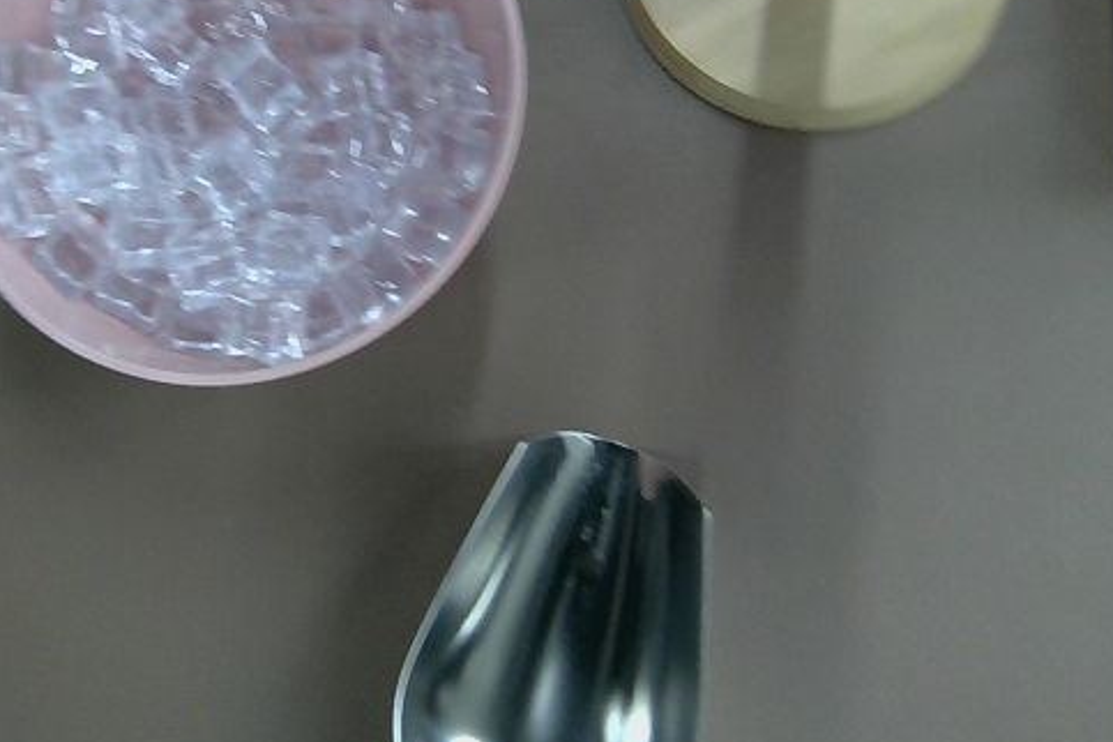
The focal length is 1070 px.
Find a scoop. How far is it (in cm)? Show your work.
Location: (563, 616)
Endpoints: (431, 601), (705, 610)
Span in pixels = √((705 - 431)² + (610 - 601)²) = 274 px
Real span ≈ 9.0 cm
Distance from the camera = focal length × real span / span in pixels = 1070 × 9.0 / 274 = 35.1 cm
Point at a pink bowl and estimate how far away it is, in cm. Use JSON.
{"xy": [505, 132], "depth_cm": 33.0}
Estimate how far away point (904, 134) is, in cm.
41.2
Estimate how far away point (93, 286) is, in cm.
36.9
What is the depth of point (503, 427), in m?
0.408
